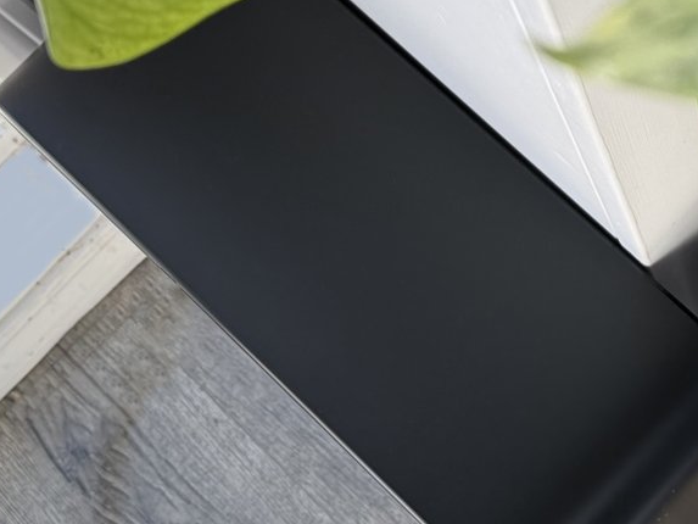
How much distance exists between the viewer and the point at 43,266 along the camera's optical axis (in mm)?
1173

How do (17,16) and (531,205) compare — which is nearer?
(531,205)

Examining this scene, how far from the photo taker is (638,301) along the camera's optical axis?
658 millimetres

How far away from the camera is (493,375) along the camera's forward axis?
0.65 meters

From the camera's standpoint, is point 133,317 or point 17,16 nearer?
point 17,16

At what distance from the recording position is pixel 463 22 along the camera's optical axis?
0.51m

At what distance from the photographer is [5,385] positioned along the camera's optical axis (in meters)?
1.27

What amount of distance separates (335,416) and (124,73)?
204 mm

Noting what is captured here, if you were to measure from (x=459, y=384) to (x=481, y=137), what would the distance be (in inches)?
4.8

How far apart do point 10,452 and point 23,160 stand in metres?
0.31

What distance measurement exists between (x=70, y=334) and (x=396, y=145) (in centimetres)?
69

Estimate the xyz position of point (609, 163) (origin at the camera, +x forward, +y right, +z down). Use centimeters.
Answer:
(52, 10, -4)

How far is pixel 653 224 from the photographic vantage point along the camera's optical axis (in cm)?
62

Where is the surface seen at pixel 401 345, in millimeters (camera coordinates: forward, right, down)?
(660, 25, 40)

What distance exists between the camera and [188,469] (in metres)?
1.24

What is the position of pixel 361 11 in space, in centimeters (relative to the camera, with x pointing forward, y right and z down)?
(71, 1, -13)

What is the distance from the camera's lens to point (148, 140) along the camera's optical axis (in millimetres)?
693

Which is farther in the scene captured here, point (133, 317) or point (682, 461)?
point (133, 317)

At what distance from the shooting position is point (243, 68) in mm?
690

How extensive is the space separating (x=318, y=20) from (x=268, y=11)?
3 cm

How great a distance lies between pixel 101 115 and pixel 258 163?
0.28ft

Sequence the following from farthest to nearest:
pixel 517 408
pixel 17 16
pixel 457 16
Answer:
pixel 17 16 → pixel 517 408 → pixel 457 16

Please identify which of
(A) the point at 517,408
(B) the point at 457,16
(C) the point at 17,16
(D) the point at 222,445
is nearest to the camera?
(B) the point at 457,16
